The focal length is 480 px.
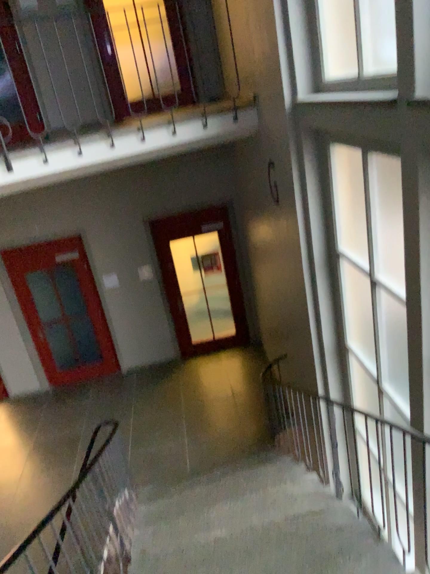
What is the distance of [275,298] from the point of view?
4992mm

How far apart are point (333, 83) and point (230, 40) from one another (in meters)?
1.40

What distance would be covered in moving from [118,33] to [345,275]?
2.71m

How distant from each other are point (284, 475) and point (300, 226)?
2169 mm

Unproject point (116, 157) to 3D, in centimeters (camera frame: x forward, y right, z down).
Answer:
(416, -85, -108)

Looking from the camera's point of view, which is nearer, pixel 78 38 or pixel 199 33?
pixel 78 38

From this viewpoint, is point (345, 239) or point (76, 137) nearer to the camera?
point (345, 239)

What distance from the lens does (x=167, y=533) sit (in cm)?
351

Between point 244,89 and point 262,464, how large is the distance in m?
3.50

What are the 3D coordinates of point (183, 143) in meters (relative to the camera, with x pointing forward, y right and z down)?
(4.38, -0.28, -1.26)

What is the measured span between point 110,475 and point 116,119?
296cm

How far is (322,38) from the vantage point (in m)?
3.28

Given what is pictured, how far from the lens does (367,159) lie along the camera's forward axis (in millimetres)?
2822

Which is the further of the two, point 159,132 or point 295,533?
point 159,132

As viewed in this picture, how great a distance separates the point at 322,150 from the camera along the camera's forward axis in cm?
346

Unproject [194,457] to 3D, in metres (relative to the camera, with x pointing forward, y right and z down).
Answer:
(4.99, -0.20, 1.85)

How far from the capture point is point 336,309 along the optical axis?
3.95 metres

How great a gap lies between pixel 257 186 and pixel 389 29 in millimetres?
2554

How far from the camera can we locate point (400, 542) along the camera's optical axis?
8.43 ft

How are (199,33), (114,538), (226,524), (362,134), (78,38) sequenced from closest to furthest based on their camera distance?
(362,134)
(114,538)
(226,524)
(78,38)
(199,33)

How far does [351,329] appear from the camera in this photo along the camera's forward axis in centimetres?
406

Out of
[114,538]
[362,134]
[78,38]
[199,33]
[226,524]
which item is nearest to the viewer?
[362,134]

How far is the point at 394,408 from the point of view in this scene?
3139 millimetres
